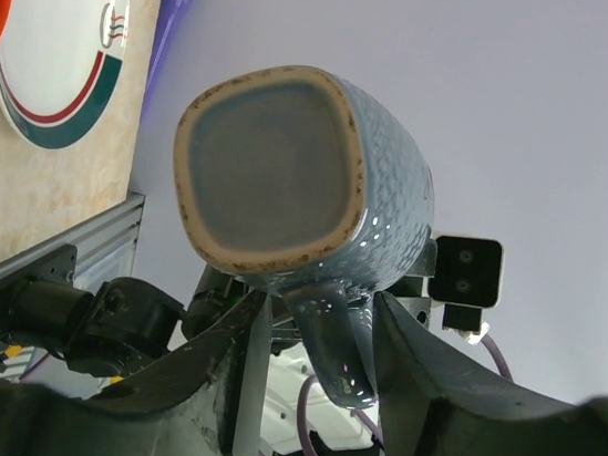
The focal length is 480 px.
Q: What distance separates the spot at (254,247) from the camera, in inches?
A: 4.0 inches
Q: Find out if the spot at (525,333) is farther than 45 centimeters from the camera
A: yes
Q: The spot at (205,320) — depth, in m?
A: 0.353 meters
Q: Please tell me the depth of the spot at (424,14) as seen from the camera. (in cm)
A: 64.7 centimeters
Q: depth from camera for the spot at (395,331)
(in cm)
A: 10.5 centimeters
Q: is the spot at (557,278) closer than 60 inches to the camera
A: yes
